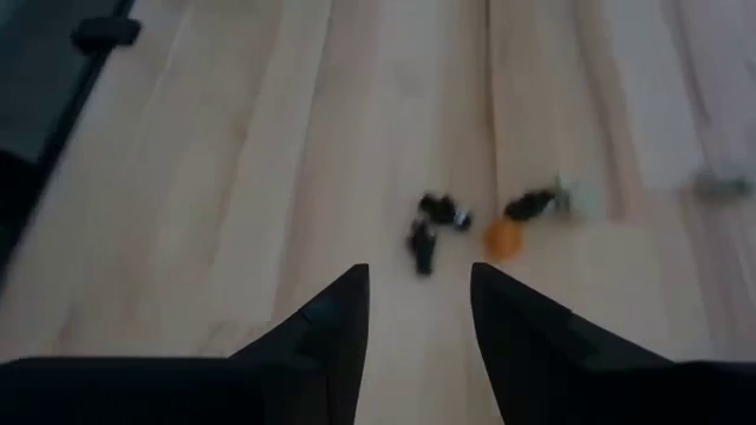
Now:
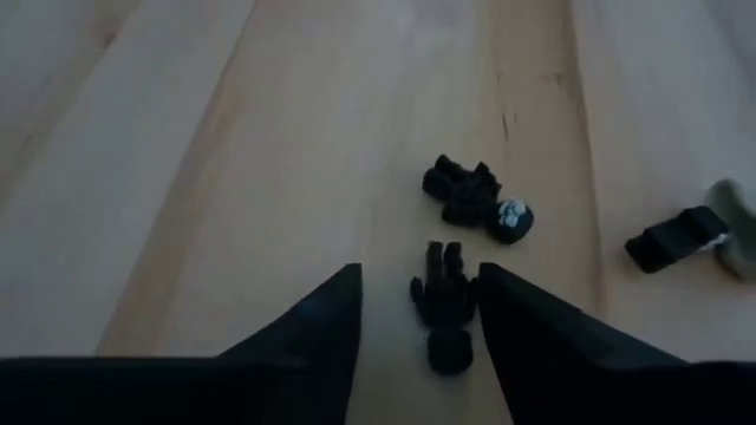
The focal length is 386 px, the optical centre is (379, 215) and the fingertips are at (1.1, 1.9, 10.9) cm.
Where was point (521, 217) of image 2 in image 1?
[464, 219]
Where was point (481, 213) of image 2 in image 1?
[448, 219]
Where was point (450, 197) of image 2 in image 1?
[433, 212]
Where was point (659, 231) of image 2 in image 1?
[520, 205]
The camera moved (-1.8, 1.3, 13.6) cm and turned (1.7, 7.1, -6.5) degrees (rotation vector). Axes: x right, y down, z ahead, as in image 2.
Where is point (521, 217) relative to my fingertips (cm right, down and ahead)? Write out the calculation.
Same point in image 1: (464, 219)
Lens distortion: small
With the camera's turn undone = (464, 219) rotated by (-1.7, -7.1, 6.5) degrees = (413, 237)
Shift in x = 413 − 521 = -108 px
Pixels from centre = 413 − 379 = 34 px
Depth = (focal length × move right − pixels from centre × move ahead) ÷ shift = (386 × (-1.8) − 34 × 13.6) ÷ (-108) = (-694.8 − 462.4) ÷ (-108) = -1157.2 ÷ (-108) = 10.7 cm
Right of the camera = (x − centre x) × depth ÷ focal length = (521 − 379) × 10.7 ÷ 386 = 3.9 cm
Down from the camera = (y − centre y) × depth ÷ focal length = (217 − 215) × 10.7 ÷ 386 = 0.1 cm
From the fingertips = (right, down, depth) − fingertips = (3.9, 0.1, 10.7) − (1.1, 1.9, 10.9) = (2.8, -1.8, -0.2) cm
Between the fingers? maybe
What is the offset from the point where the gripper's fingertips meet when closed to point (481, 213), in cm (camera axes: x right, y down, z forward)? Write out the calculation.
Same point in image 1: (448, 219)
Lens distortion: small
With the camera's turn undone = (448, 219) rotated by (-1.7, -7.1, 6.5) degrees = (398, 235)
Shift in x = 398 − 481 = -83 px
Pixels from centre = 398 − 379 = 19 px
Depth = (focal length × move right − pixels from centre × move ahead) ÷ shift = (386 × (-1.8) − 19 × 13.6) ÷ (-83) = (-694.8 − 258.4) ÷ (-83) = -953.2 ÷ (-83) = 11.5 cm
Right of the camera = (x − centre x) × depth ÷ focal length = (481 − 379) × 11.5 ÷ 386 = 3.0 cm
Down from the camera = (y − centre y) × depth ÷ focal length = (213 − 215) × 11.5 ÷ 386 = -0.1 cm
From the fingertips = (right, down, depth) − fingertips = (3.0, -0.1, 11.5) − (1.1, 1.9, 10.9) = (1.9, -2.0, 0.6) cm
Between the fingers? maybe
